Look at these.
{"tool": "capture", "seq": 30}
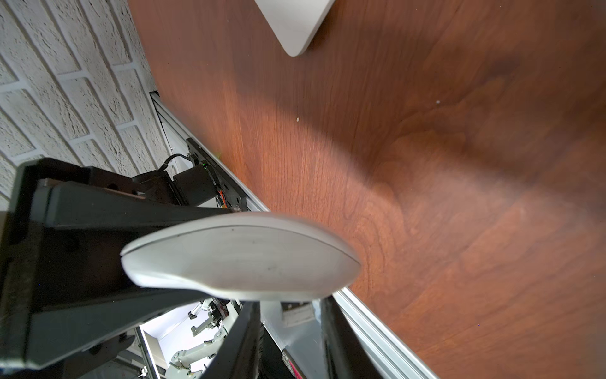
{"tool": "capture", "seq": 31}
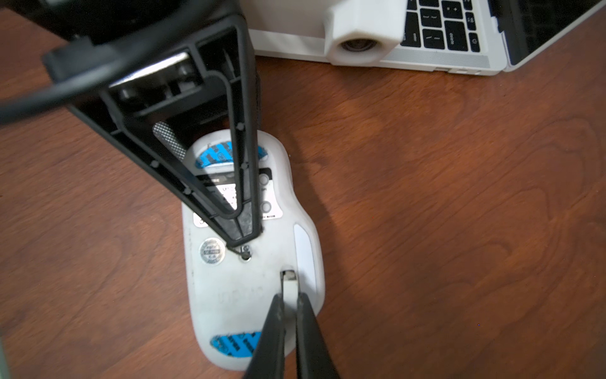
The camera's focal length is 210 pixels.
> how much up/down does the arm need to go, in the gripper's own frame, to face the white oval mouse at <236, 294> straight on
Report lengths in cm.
up 0.3 cm
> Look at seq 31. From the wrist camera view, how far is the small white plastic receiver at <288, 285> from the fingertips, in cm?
1.1 cm
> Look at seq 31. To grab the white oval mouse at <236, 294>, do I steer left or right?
left
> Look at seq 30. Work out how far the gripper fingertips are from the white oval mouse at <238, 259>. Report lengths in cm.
3.6 cm
